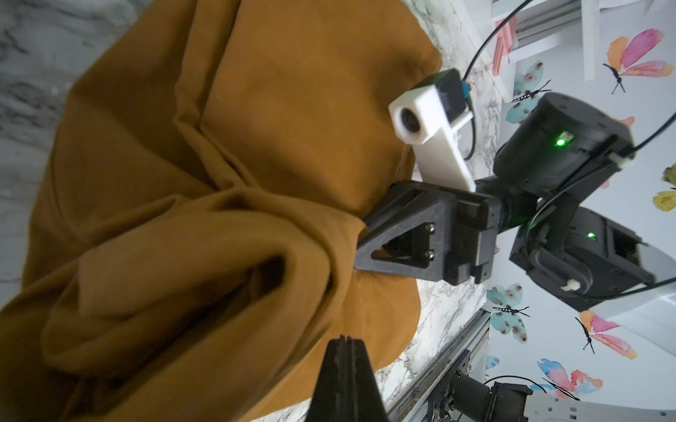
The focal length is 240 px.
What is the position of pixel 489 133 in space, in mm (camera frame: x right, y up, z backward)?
(361, 187, -576)

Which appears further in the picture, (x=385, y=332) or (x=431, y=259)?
(x=385, y=332)

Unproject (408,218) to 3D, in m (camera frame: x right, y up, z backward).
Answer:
(0.046, -0.002, -0.160)

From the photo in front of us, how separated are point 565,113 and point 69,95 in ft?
0.876

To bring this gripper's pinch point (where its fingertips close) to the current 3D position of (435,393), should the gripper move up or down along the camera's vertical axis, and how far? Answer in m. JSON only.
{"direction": "down", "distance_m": 0.248}

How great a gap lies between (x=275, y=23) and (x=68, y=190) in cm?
12.1

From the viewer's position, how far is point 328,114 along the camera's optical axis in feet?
0.528

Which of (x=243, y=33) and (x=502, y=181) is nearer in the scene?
(x=243, y=33)

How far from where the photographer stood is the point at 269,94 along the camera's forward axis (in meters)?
0.134

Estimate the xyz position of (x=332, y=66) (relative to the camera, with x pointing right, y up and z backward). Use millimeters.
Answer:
(-6, 94, -159)

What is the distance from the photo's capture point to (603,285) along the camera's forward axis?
0.602 feet

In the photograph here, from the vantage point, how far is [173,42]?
0.373ft

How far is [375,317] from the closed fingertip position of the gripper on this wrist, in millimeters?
102

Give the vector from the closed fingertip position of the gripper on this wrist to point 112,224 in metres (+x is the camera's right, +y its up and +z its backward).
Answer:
(-0.097, 0.047, -0.005)

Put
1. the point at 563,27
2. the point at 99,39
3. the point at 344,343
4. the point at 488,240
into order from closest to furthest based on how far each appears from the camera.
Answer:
the point at 344,343
the point at 99,39
the point at 488,240
the point at 563,27

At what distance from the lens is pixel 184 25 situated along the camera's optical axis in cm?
11.5

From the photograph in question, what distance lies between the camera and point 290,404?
0.152m

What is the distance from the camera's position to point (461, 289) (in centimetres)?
51.9

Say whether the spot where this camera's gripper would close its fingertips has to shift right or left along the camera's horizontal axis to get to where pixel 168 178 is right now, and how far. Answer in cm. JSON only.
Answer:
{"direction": "left", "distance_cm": 8.1}

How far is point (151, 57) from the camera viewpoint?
0.362 ft

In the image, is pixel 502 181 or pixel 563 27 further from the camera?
pixel 563 27

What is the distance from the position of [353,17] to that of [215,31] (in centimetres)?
9.6

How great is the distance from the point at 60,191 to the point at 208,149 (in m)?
0.058

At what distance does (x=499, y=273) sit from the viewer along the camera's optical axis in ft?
2.287

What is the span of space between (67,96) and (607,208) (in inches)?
33.93

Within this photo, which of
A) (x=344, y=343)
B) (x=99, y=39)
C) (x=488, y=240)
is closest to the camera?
(x=344, y=343)

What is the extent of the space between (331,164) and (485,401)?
505mm
